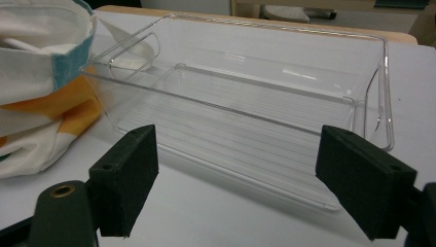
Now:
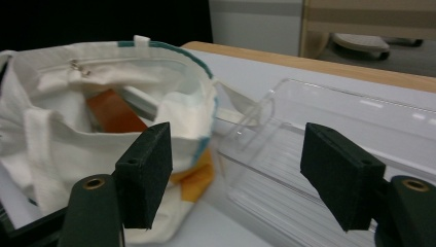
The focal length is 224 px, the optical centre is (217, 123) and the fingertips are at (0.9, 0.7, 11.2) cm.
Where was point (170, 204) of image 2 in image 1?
[42, 135]
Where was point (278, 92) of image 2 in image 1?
[159, 26]
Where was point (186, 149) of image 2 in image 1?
[40, 67]
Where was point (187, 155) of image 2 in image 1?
[46, 77]
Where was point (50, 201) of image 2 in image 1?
out of view
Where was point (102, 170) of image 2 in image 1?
out of view
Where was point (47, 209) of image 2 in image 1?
out of view
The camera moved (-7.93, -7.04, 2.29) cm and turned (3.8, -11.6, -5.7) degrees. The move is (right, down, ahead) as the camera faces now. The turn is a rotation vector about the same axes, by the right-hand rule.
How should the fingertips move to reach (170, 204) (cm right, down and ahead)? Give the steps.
Same point in image 1: (42, 135)
Lens distortion: small
Corrected for the turn = (42, 135) rotated by (-3.8, 11.6, 5.7) degrees = (104, 134)
Parallax in y = 134 - 204 = -70 px
Pixels from centre = 134 - 123 = 11 px
Depth = (focal length * move down - pixels from centre * move ahead) / parallax = (224 * (-7.04) - 11 * 2.29) / (-70) = (-1576.96 - 25.19) / (-70) = -1602.15 / (-70) = 22.9 cm
Right of the camera = (x - centre x) * depth / focal length = (170 - 217) * 22.9 / 224 = -4.8 cm
Down from the camera = (y - centre y) * depth / focal length = (204 - 123) * 22.9 / 224 = 8.3 cm
From the fingertips = (right, down, depth) - fingertips = (-4.8, 8.3, 22.9) - (0.9, 0.7, 11.2) = (-5.7, 7.6, 11.7) cm
Between the fingers? no
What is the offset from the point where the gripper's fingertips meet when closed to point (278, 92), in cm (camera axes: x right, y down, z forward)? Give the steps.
Same point in image 1: (159, 26)
Lens distortion: small
Corrected for the turn = (159, 26) rotated by (-3.8, 11.6, 5.7) degrees = (215, 43)
Parallax in x = 215 - 278 = -63 px
Pixels from centre = 215 - 217 = -2 px
Depth = (focal length * move right - pixels from centre * move ahead) / parallax = (224 * (-7.93) - (-2) * 2.29) / (-63) = (-1776.32 - (-4.58)) / (-63) = -1771.74 / (-63) = 28.1 cm
Right of the camera = (x - centre x) * depth / focal length = (278 - 217) * 28.1 / 224 = 7.7 cm
Down from the camera = (y - centre y) * depth / focal length = (92 - 123) * 28.1 / 224 = -3.9 cm
From the fingertips = (right, down, depth) - fingertips = (7.7, -3.9, 28.1) - (0.9, 0.7, 11.2) = (6.8, -4.6, 16.9) cm
Between the fingers? no
